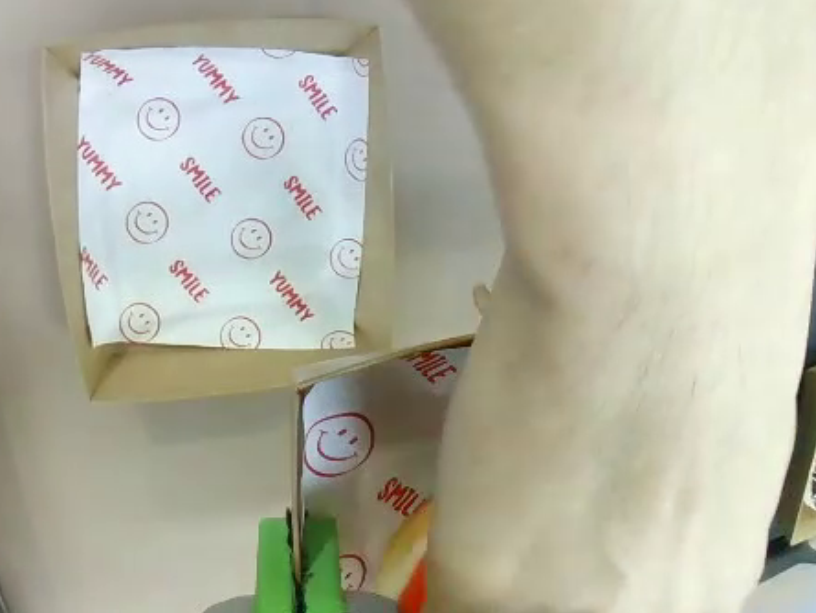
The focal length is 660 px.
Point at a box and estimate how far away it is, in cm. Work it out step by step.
Pixel: (127, 369)
Edge pixels: (207, 23), (237, 391)
Span in the image = sqrt((237 - 207)**2 + (391 - 23)**2) = 369 px
True span ~ 15.7 cm
Depth = focal length * true span / span in the image = 660 * 15.7 / 369 = 28.1 cm
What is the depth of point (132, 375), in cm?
27.7
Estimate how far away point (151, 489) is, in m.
0.31
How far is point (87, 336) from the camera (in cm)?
27.7
